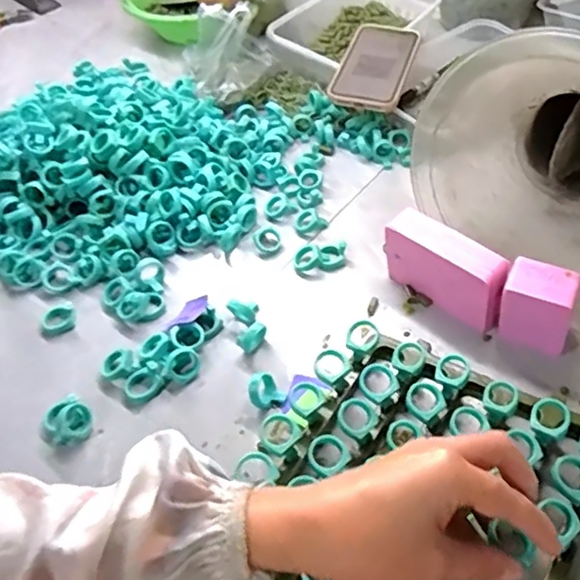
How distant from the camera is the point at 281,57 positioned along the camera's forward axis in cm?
77.4

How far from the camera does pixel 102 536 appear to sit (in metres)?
0.30

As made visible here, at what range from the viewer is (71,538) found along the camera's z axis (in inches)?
11.96

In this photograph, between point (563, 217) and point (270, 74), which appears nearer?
point (563, 217)

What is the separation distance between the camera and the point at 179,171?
660 millimetres

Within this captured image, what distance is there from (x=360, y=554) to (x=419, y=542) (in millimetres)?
29

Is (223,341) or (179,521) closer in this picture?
(179,521)

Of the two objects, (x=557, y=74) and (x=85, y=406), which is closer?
(x=557, y=74)

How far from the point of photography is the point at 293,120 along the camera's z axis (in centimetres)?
72.3

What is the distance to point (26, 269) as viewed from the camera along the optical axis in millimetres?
637

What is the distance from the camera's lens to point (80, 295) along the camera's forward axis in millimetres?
622

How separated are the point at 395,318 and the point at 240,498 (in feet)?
0.88

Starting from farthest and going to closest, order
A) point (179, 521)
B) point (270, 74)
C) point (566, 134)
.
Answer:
point (270, 74) > point (566, 134) > point (179, 521)

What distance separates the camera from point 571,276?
45.6 centimetres

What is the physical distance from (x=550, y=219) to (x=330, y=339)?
23.1cm

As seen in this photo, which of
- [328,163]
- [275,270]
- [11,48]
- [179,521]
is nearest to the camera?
[179,521]

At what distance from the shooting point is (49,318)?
0.60 meters

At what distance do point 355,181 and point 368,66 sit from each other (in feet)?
0.46

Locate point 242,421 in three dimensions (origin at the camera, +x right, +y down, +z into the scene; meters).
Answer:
(-0.035, 0.103, 0.508)

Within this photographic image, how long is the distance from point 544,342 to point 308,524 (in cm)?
28.5

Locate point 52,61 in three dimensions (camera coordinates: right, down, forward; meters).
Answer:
(-0.348, -0.342, 0.973)

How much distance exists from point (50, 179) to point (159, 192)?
116 mm

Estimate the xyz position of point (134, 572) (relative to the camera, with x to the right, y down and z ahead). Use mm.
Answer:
(-67, 124, 294)
